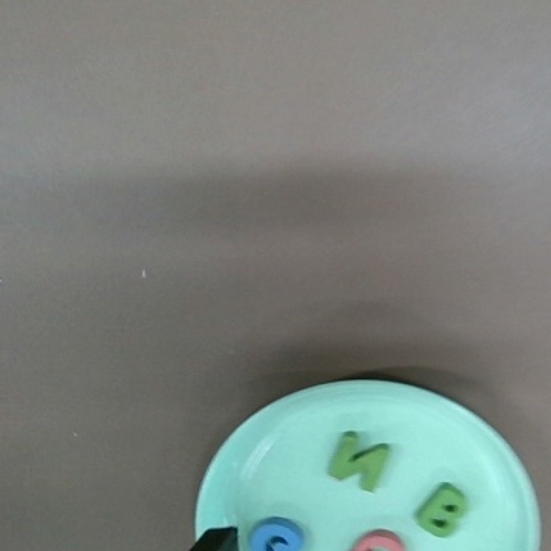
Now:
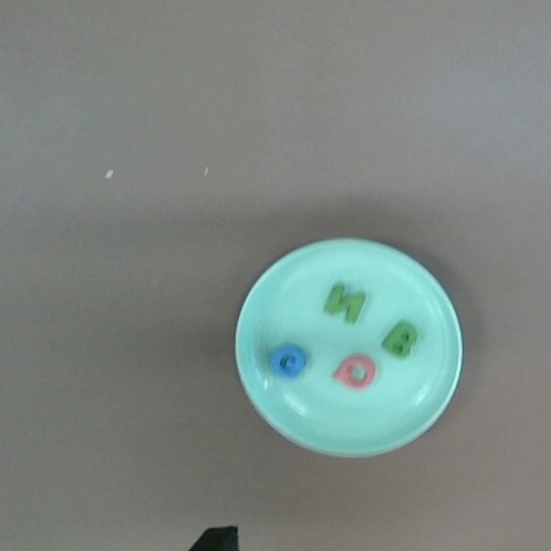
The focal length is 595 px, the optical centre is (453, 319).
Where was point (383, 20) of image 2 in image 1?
[411, 35]
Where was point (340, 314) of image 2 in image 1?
[352, 477]
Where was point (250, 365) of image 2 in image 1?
out of view
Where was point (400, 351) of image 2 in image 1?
[442, 526]
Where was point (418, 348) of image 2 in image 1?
[470, 519]
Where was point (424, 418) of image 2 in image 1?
out of view
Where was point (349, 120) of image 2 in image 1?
[360, 192]
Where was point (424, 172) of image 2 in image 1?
[477, 267]
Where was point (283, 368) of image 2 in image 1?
out of view
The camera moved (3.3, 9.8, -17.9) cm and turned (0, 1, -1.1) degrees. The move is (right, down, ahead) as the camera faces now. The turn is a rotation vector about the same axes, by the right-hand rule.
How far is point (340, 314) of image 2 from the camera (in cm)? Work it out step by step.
In image 1: (352, 477)
Lens distortion: small
Corrected for the turn = (352, 477) rotated by (0, -1, 1.1) degrees = (338, 475)
Shift in y = 475 - 314 = 161 px
Pixels from centre = 475 - 319 = 156 px
Depth = (focal length * move down - pixels from centre * move ahead) / shift = (595 * 9.8 - 156 * (-17.9)) / 161 = (5831 - (-2792.4)) / 161 = 8623.4 / 161 = 53.6 cm
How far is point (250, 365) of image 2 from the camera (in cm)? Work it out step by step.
In image 1: out of view, so can't triangulate
Depth by eye ~ 52.8 cm
